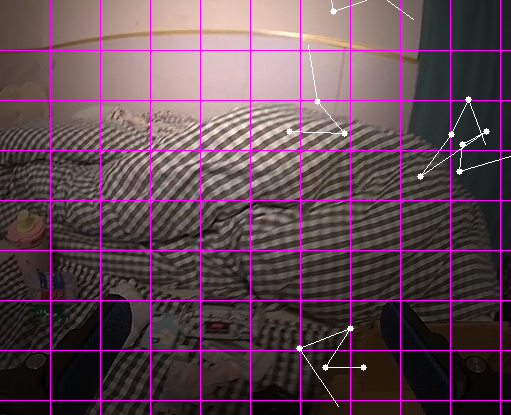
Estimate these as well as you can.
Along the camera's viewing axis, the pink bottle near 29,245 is 44.7 cm out.
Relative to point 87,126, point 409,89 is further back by 46.7 cm.
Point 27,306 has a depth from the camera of 42.7 cm.
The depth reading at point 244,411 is 33.5 cm.
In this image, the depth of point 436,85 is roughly 110.0 cm.
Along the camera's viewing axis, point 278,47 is 115.7 cm out.
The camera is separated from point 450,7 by 92.3 cm.
